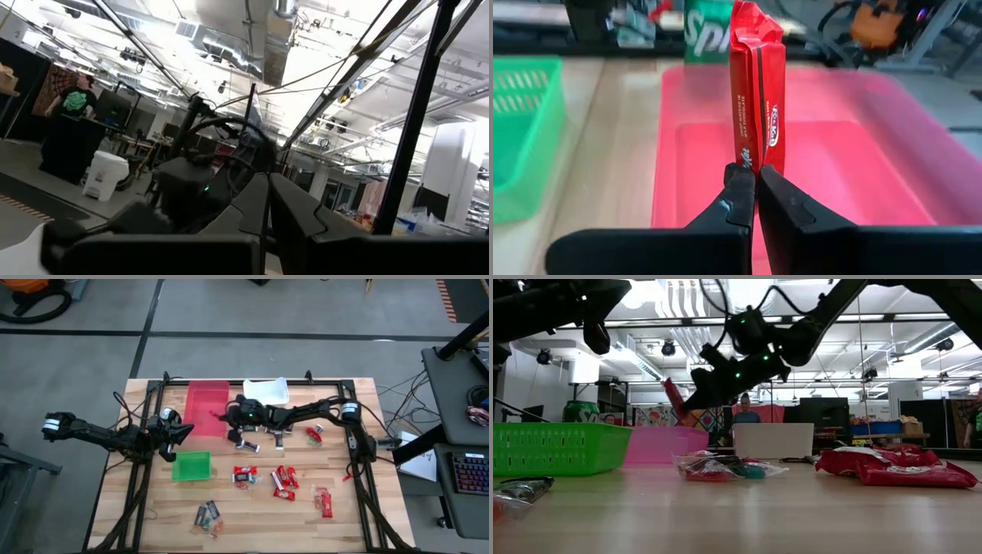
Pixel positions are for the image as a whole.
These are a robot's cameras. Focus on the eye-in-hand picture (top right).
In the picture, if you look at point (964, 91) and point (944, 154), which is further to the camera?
point (964, 91)

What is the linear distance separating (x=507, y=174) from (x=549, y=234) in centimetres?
7.5

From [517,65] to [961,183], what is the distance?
411mm

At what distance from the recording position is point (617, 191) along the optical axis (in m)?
0.210

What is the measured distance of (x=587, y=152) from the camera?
23.5cm

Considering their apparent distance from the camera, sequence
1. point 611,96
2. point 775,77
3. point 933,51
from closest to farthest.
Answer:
point 775,77 < point 611,96 < point 933,51

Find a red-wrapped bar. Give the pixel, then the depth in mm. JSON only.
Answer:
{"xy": [755, 91], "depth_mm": 93}

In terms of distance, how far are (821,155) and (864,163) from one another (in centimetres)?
4.9

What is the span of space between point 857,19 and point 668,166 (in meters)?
2.760

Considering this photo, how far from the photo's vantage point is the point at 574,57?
342mm

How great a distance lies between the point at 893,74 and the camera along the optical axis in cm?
230.4

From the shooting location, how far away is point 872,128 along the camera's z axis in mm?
303

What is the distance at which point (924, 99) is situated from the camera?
2.055m

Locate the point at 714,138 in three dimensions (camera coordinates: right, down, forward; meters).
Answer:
(-0.023, 0.003, 0.269)

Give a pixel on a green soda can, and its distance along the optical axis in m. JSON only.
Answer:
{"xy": [708, 34], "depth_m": 0.248}

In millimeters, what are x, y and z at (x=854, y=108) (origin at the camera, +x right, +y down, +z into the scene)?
(151, -35, 316)

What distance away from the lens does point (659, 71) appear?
34.9 centimetres

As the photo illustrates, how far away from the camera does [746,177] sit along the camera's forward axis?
90mm

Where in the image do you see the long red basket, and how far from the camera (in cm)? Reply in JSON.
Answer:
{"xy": [890, 131], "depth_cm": 27.9}

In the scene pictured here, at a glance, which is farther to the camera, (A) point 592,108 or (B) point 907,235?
(A) point 592,108
